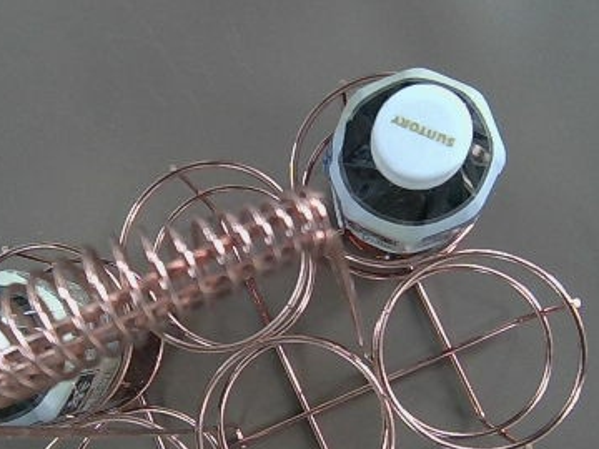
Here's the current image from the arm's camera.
Is the spot at pixel (551,308) more than 7 inches from where the picture was taken?
yep
Please compare the spot at pixel (430,448) and the spot at pixel (411,157) and say which is nearer to the camera.
spot at pixel (411,157)
Need the closer of the spot at pixel (551,378) and the spot at pixel (426,82) to the camera.
spot at pixel (426,82)
